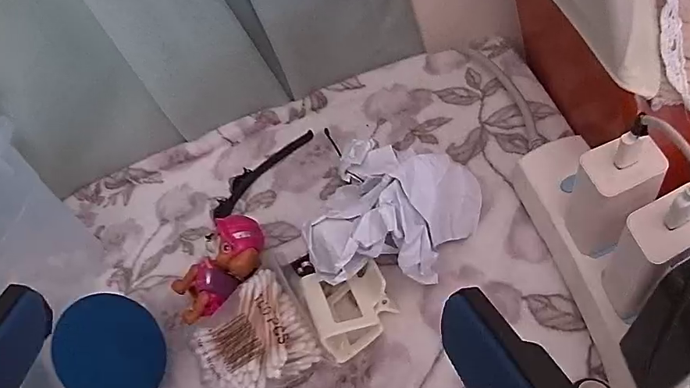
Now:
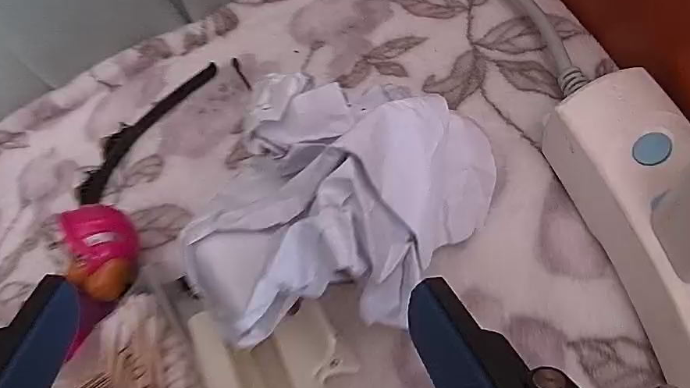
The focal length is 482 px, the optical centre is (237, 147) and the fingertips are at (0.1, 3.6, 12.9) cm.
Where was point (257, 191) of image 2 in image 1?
[346, 201]
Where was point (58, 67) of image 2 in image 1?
[195, 125]
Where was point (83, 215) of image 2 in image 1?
[231, 220]
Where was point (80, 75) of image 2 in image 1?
[210, 132]
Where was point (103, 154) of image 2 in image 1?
[230, 189]
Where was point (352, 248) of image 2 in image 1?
[395, 225]
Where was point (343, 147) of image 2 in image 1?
[392, 175]
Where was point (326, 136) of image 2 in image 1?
[384, 172]
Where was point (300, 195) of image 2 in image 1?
[369, 201]
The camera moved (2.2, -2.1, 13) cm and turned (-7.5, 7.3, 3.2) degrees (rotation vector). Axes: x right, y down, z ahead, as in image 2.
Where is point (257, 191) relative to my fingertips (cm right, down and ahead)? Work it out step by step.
In image 1: (346, 201)
Lens distortion: small
With the camera's turn undone = (346, 201) rotated by (7.5, -7.3, -3.2) degrees = (283, 133)
Parallax in y = 133 - 191 = -58 px
Pixels from centre = 133 - 147 = -14 px
Depth = (focal length × move down - pixels from centre × move ahead) / parallax = (482 × (-2.1) - (-14) × 13) / (-58) = (-1012.2 - (-182)) / (-58) = -830.2 / (-58) = 14.3 cm
Right of the camera = (x - centre x) × depth / focal length = (257 - 237) × 14.3 / 482 = 0.6 cm
Down from the camera = (y - centre y) × depth / focal length = (191 - 147) × 14.3 / 482 = 1.3 cm
Offset = (right, down, depth) - fingertips = (0.6, 1.3, 14.3) - (0.1, 3.6, 12.9) = (0.5, -2.3, 1.4) cm
If I closed now, would that point be between the fingertips? no
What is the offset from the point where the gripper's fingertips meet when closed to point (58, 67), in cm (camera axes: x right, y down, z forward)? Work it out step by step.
In image 1: (195, 125)
Lens distortion: too large to triangulate
Depth ≈ 31.6 cm
Right of the camera ≈ -12.5 cm
Down from the camera ≈ -5.6 cm
Offset = (right, down, depth) - fingertips = (-12.5, -5.6, 31.6) - (0.1, 3.6, 12.9) = (-12.6, -9.2, 18.7) cm
If I closed now, would that point be between the fingertips? no
